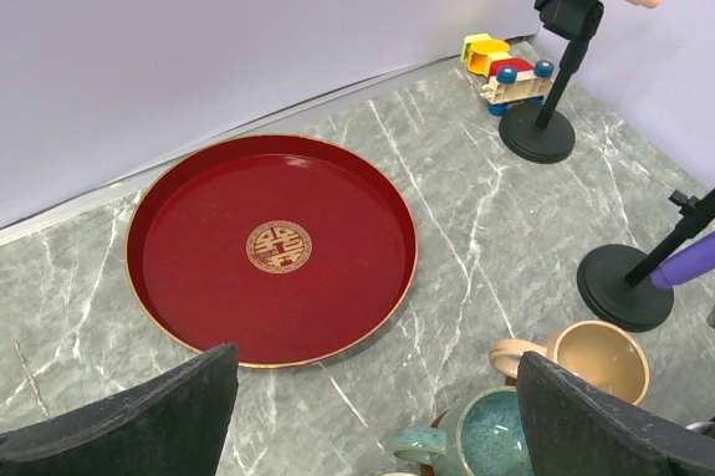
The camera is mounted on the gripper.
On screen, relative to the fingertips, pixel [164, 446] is lower.
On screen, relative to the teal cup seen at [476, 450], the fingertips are higher.
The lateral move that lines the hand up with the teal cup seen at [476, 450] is 3.1 inches right.
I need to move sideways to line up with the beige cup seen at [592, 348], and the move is 7.5 inches right.
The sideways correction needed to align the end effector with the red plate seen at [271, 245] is 5.3 inches left.
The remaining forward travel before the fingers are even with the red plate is 12.0 inches.
